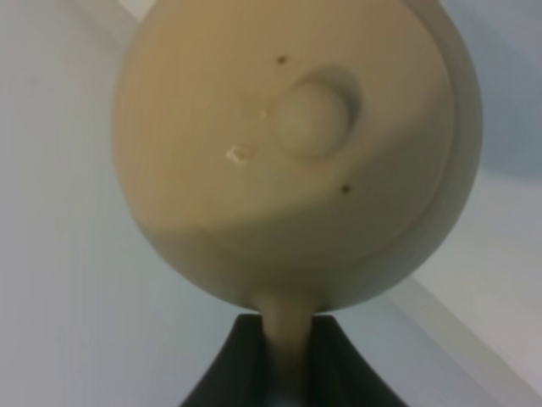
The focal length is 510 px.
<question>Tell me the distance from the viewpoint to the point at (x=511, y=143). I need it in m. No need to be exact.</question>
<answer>0.23</answer>
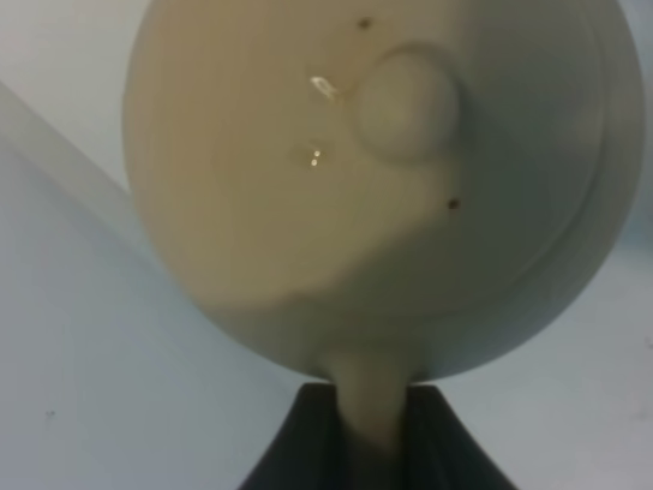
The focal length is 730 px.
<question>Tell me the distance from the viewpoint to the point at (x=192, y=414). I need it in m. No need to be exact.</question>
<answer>0.40</answer>
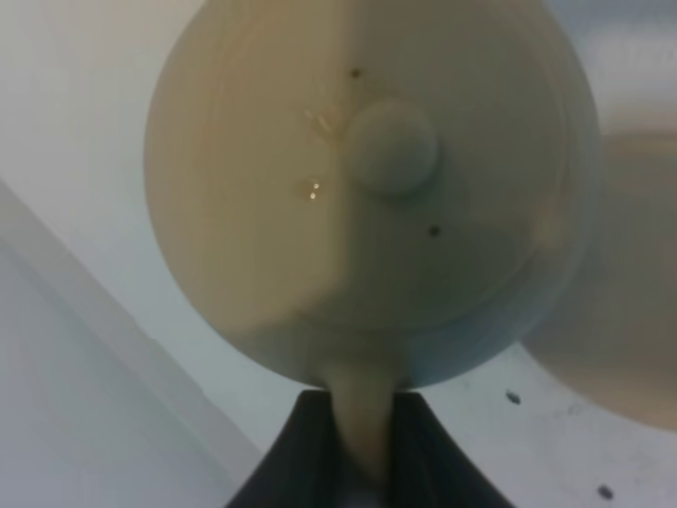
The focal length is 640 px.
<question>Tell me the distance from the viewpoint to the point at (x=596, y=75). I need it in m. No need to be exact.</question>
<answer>0.18</answer>
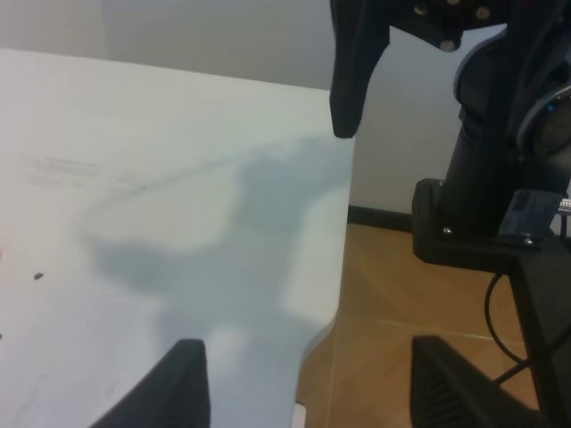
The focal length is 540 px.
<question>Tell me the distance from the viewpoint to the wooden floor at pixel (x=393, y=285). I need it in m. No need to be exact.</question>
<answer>1.44</answer>
